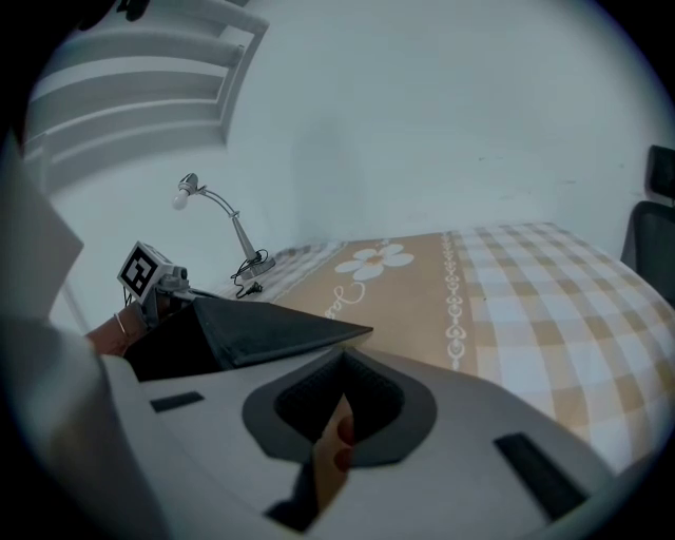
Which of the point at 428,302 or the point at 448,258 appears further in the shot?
the point at 448,258

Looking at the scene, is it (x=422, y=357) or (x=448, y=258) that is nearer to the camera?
(x=422, y=357)

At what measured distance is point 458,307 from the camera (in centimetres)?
15.5

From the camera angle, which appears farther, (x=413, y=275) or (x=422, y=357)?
(x=413, y=275)

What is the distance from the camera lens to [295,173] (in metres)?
0.538

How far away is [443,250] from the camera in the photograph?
29.2 cm

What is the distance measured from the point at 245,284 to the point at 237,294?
0.272 feet

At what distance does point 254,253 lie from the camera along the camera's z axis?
0.587 metres

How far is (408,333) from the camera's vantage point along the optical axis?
0.150 m

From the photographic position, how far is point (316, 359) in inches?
3.30

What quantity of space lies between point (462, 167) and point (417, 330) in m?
0.425

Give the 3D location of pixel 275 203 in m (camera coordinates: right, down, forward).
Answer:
(-0.297, -0.294, 0.649)

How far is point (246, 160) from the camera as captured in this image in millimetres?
619

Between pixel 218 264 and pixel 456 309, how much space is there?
90.3 cm

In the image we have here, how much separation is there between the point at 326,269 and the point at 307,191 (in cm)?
34.4

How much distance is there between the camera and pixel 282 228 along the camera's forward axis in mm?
700

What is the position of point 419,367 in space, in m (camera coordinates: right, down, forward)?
(0.039, 0.050, 0.068)

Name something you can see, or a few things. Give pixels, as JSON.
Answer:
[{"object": "box", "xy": [264, 328]}]
